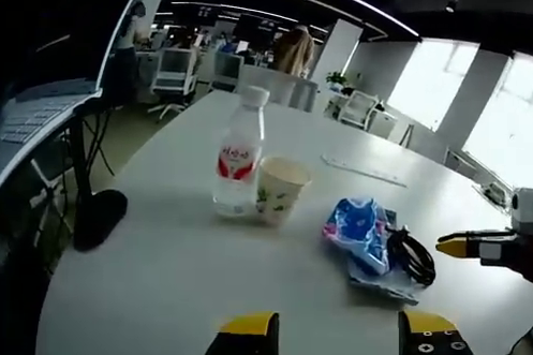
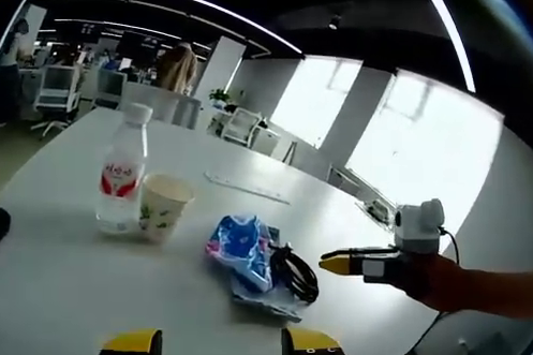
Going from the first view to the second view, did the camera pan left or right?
right
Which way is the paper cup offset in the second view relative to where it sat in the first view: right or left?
left
